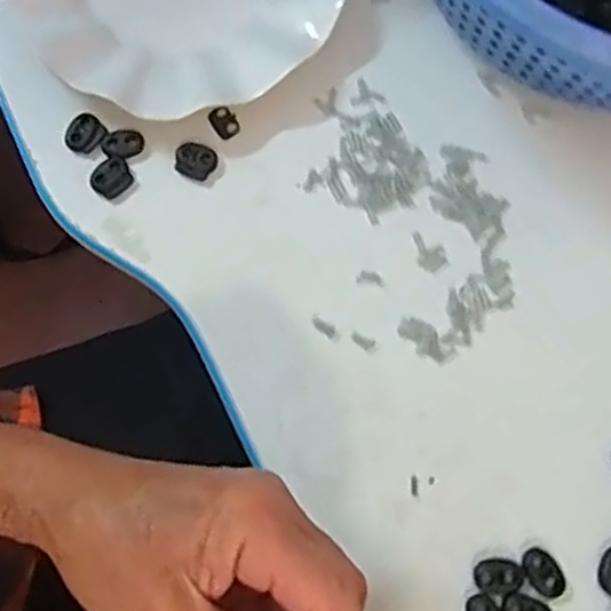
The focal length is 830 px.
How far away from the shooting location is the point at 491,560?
398 millimetres

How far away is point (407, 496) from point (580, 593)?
0.275 feet

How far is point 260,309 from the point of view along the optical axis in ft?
1.368

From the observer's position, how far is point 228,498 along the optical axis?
28.8 cm

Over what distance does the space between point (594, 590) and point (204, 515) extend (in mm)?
204

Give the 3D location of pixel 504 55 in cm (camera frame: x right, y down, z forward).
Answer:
(9.7, -12.5, 41.7)

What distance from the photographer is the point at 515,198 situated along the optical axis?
1.436 ft

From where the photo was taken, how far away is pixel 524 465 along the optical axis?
1.341ft

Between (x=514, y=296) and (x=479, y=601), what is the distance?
0.141 m

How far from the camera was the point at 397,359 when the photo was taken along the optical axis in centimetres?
41.5

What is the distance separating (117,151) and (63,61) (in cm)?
5.6

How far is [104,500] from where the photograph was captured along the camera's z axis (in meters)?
0.291

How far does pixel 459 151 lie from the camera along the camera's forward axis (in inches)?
17.36

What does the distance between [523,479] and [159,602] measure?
7.69 inches

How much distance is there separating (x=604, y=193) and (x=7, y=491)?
323mm

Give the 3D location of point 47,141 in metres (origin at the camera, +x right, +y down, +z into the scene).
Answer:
(-0.135, -0.086, 0.418)

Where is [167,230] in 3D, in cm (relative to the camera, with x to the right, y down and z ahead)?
(-7.1, -3.9, 42.0)

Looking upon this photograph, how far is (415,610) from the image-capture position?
392 millimetres
